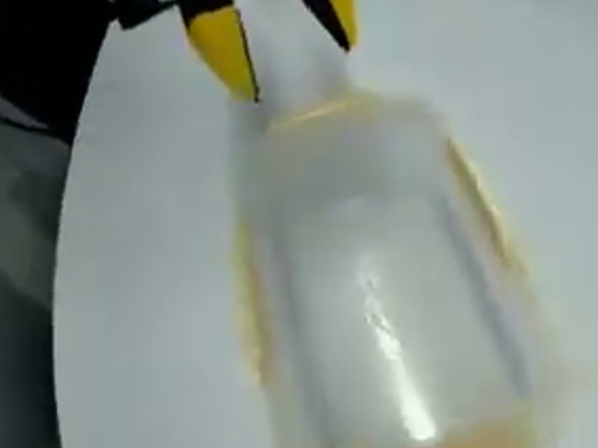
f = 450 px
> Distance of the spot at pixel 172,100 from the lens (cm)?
40.7 cm
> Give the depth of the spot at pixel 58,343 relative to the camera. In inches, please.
11.7 in
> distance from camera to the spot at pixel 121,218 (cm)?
33.9 cm
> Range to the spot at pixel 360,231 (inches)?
10.5 in
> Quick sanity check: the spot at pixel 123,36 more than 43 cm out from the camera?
yes
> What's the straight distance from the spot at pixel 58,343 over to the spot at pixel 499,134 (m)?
0.353 m
